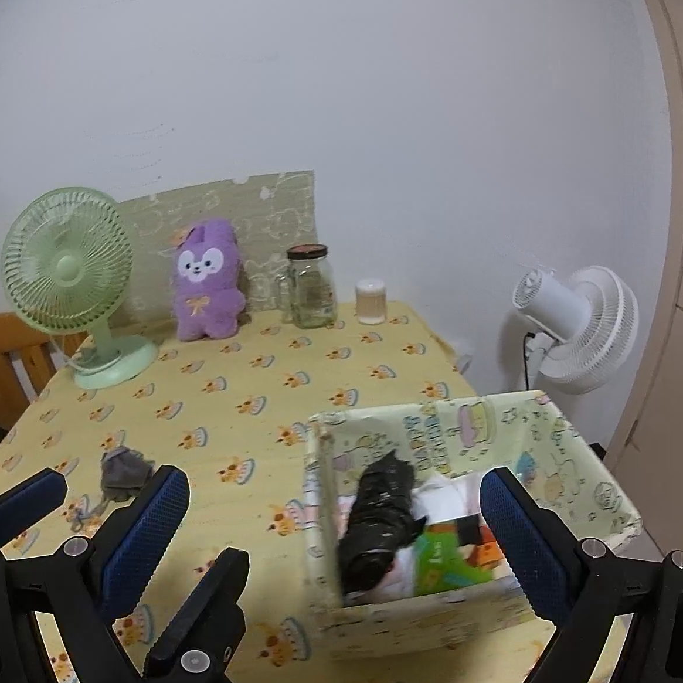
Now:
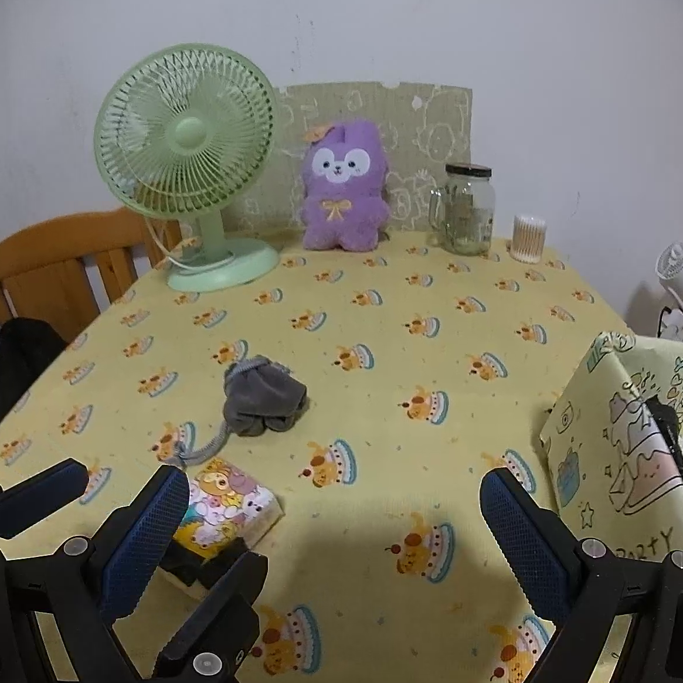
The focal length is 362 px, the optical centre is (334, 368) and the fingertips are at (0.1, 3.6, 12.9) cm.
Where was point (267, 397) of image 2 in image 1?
[125, 475]
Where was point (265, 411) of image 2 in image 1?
[125, 485]
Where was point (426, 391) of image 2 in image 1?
[239, 460]
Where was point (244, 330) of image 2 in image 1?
[123, 422]
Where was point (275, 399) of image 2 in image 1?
[129, 476]
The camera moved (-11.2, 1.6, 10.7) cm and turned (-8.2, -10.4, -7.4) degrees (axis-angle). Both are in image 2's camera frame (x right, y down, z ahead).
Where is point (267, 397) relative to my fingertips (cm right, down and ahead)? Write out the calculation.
Same point in image 1: (125, 475)
Lens distortion: too large to triangulate
Depth: about 23.6 cm
Right of the camera = (x - centre x) * depth / focal length = (267 - 334) * 23.6 / 362 = -4.4 cm
Down from the camera = (y - centre y) * depth / focal length = (397 - 368) * 23.6 / 362 = 1.9 cm
Offset = (right, down, depth) - fingertips = (-4.4, 1.9, 23.6) - (0.1, 3.6, 12.9) = (-4.5, -1.7, 10.7) cm
Between the fingers? no
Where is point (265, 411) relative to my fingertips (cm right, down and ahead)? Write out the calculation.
Same point in image 1: (125, 485)
Lens distortion: too large to triangulate
Depth: about 23.5 cm
Right of the camera = (x - centre x) * depth / focal length = (265 - 334) * 23.5 / 362 = -4.5 cm
Down from the camera = (y - centre y) * depth / focal length = (411 - 368) * 23.5 / 362 = 2.8 cm
Offset = (right, down, depth) - fingertips = (-4.5, 2.8, 23.5) - (0.1, 3.6, 12.9) = (-4.6, -0.8, 10.6) cm
Between the fingers? no
